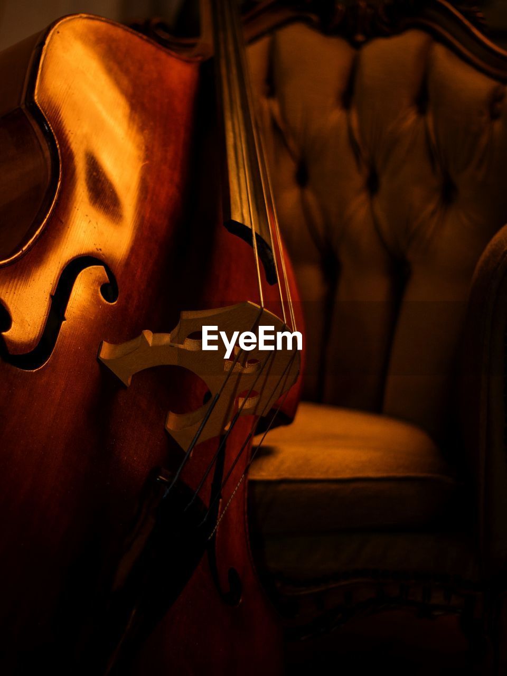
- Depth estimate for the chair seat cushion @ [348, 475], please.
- I'd estimate 1081 millimetres.
